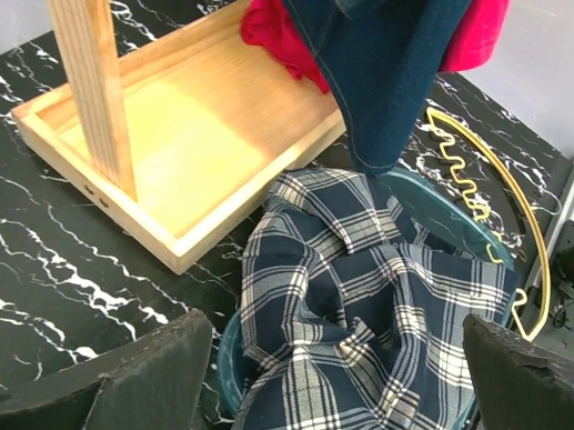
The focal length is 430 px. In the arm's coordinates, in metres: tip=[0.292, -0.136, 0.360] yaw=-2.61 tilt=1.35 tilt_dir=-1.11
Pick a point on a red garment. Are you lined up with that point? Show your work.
Red garment: at (473, 41)
Spot straight below the gripper: (255, 416)
Gap right in the picture ~ 0.150 m
Gap up in the picture ~ 0.327 m
Picture right, in the arm's axes = (cos(yaw), sin(yaw)) = (cos(-2.61), sin(-2.61)) = (-0.862, -0.507)
Picture up, in the arm's axes = (-sin(yaw), cos(yaw)) = (0.507, -0.862)
Move = gap right * picture right + gap up * picture up = 0.150 * (-0.862, -0.507) + 0.327 * (0.507, -0.862) = (0.036, -0.358) m
Target = tip + move = (0.292, -0.136) + (0.036, -0.358) = (0.328, -0.494) m
Length of the move = sqrt(0.036**2 + (-0.358)**2) = 0.360 m
Lined up (within 0.02 m)? 0.360 >= 0.02, so no
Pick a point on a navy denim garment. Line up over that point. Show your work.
Navy denim garment: at (378, 50)
Spot straight below the gripper: (255, 416)
Gap right in the picture ~ 0.080 m
Gap up in the picture ~ 0.367 m
Picture right, in the arm's axes = (cos(yaw), sin(yaw)) = (cos(-2.61), sin(-2.61)) = (-0.862, -0.507)
Picture up, in the arm's axes = (-sin(yaw), cos(yaw)) = (0.507, -0.862)
Move = gap right * picture right + gap up * picture up = 0.080 * (-0.862, -0.507) + 0.367 * (0.507, -0.862) = (0.117, -0.357) m
Target = tip + move = (0.292, -0.136) + (0.117, -0.357) = (0.409, -0.493) m
Length of the move = sqrt(0.117**2 + (-0.357)**2) = 0.376 m
Lined up before the move (within 0.02 m)? 0.376 >= 0.02, so no
